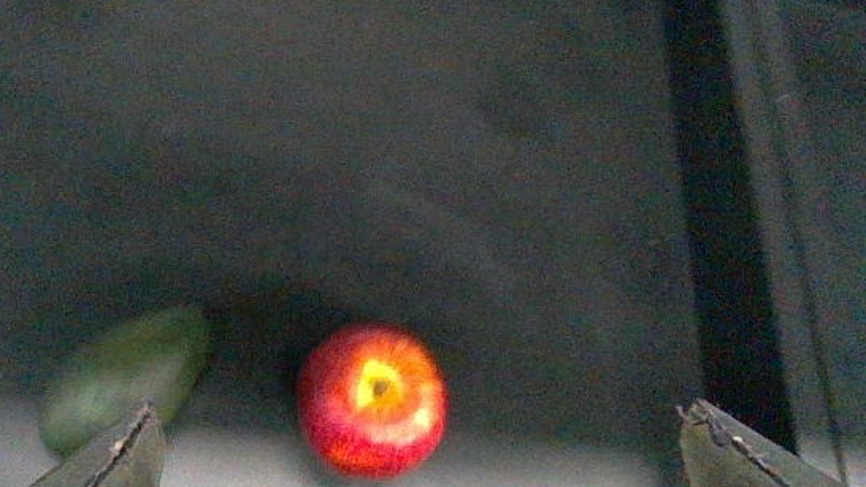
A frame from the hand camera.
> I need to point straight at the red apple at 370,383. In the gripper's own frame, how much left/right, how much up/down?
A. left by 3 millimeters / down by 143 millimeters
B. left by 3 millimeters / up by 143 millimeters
A
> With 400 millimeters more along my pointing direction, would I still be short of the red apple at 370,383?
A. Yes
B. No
B
